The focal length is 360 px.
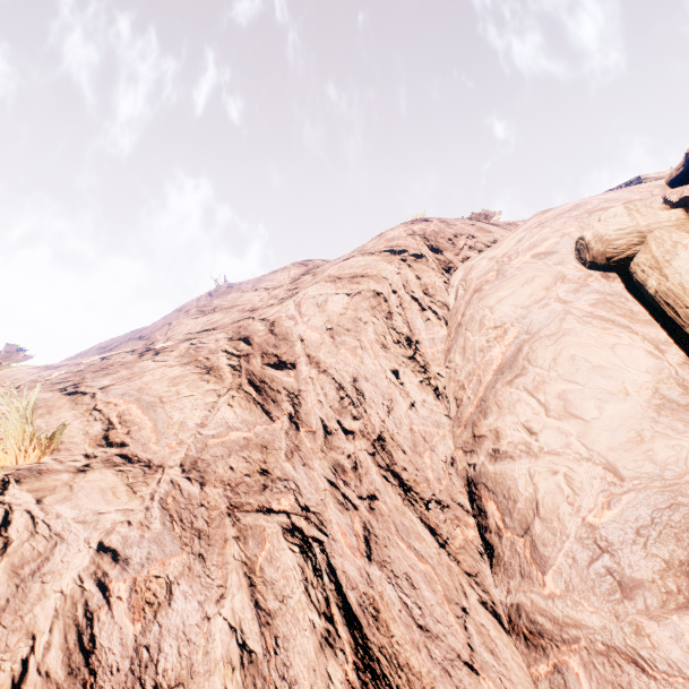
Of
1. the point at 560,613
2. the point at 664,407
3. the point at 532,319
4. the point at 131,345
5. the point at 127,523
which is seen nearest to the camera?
the point at 127,523

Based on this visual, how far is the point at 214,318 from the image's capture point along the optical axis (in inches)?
253

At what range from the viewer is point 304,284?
18.5 ft

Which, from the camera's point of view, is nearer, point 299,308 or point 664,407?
point 664,407

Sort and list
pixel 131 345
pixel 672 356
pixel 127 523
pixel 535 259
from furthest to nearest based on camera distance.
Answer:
pixel 131 345
pixel 535 259
pixel 672 356
pixel 127 523

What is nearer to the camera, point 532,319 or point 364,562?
point 364,562

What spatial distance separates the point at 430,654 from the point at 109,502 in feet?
4.68

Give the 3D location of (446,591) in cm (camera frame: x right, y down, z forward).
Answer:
(49, 120, 179)

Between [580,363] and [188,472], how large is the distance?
2.18m

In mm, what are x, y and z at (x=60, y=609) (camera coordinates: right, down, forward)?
(-770, 716, 974)

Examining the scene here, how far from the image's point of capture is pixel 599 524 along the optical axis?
5.16 ft

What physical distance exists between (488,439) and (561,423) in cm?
49

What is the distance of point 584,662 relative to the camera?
1437 millimetres

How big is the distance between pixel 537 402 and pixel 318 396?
155cm

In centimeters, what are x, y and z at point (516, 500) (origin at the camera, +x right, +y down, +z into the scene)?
(93, 85, 200)

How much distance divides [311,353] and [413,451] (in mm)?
1304

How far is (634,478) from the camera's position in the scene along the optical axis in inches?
63.8

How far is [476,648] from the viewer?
5.22 feet

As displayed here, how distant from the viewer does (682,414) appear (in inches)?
68.8

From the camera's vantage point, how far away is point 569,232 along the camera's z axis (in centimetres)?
316

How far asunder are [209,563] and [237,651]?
29cm

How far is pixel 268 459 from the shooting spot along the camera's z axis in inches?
80.0

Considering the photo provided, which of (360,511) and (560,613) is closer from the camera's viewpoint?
(560,613)
